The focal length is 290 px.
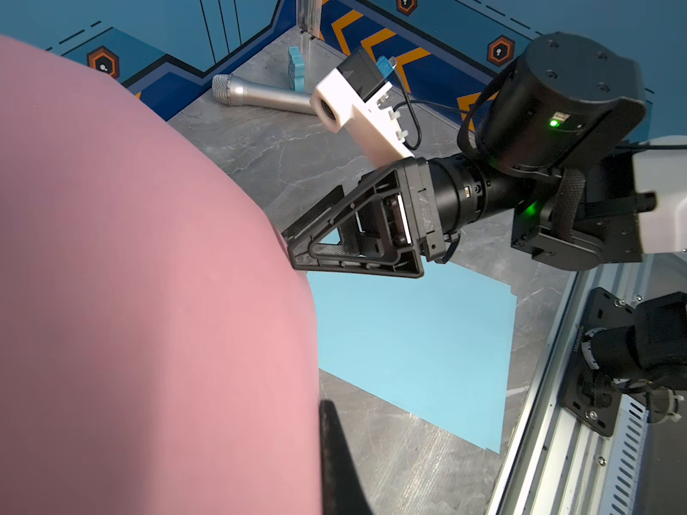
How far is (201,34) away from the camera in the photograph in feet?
1.572

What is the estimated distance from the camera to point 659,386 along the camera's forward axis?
37.0 cm

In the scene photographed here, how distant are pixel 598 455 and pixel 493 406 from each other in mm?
144

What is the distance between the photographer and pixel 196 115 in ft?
1.656

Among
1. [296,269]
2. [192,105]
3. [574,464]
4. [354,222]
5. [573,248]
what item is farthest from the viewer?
[192,105]

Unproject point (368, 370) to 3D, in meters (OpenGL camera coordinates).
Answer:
(0.031, -0.143, -0.396)

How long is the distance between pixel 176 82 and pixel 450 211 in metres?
0.533

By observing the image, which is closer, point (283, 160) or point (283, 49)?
point (283, 160)

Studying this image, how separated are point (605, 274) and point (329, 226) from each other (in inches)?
22.29

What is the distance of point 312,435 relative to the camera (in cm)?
7.7

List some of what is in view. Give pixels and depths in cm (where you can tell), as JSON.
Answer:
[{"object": "pink paper", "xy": [118, 267]}, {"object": "silver microphone", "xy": [262, 93], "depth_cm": 50.7}]

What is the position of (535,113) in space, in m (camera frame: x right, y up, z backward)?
(0.111, 0.079, -0.177)

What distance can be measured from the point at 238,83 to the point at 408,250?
0.482 metres

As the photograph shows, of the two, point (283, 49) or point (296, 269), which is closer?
point (296, 269)

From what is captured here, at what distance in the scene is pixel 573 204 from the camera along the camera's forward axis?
0.212 metres

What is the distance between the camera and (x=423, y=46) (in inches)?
23.48

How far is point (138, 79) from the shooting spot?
427mm

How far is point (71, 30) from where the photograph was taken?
12.83 inches
